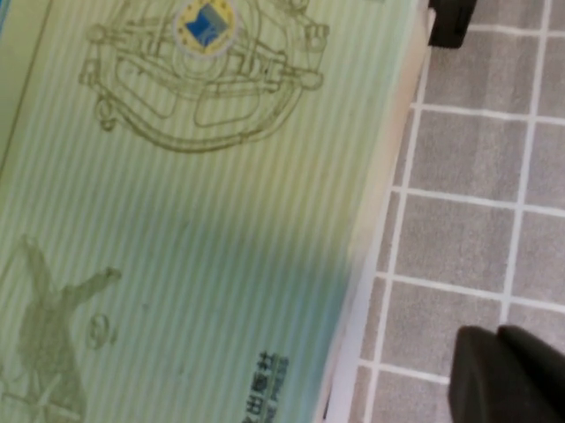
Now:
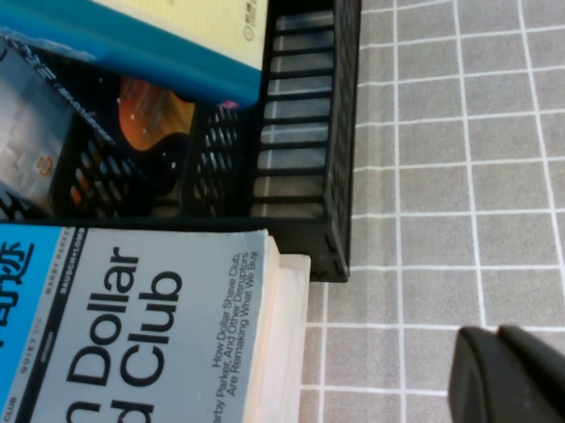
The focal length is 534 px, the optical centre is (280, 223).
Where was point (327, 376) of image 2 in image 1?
[413, 177]
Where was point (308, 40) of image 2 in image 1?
out of view
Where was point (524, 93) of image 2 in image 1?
out of view
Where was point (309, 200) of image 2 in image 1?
out of view
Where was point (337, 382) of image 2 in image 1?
[427, 185]
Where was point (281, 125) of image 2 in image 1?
out of view
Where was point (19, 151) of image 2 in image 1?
out of view
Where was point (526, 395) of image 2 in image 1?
on the gripper
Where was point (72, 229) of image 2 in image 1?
out of view
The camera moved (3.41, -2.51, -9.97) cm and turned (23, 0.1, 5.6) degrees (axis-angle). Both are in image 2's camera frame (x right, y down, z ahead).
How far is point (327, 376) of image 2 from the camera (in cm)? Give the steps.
Match in image 1: (413, 177)
Lens distortion: small
Corrected for the turn = (413, 177) rotated by (-23, -0.1, -5.6) degrees = (423, 383)
Disparity in x = 423 - 327 = 96 px
Pixels from centre = 423 - 280 = 143 px
Depth = (focal length * move right - pixels from centre * move ahead) / disparity = (534 * 3.41 - 143 * (-9.97)) / 96 = (1820.94 - (-1425.71)) / 96 = 3246.65 / 96 = 33.8 cm
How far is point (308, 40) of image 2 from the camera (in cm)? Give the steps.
Match in image 1: out of view, so can't triangulate
Depth ≈ 46.6 cm
